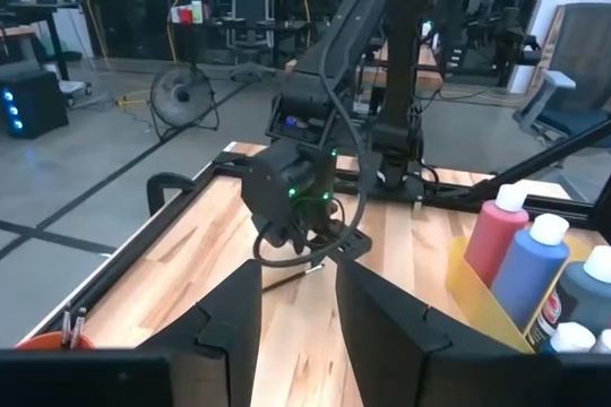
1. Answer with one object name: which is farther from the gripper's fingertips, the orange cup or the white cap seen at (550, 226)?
The white cap
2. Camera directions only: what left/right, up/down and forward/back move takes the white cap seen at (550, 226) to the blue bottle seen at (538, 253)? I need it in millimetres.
Left by 13 millimetres, then down by 27 millimetres, then back by 0 millimetres
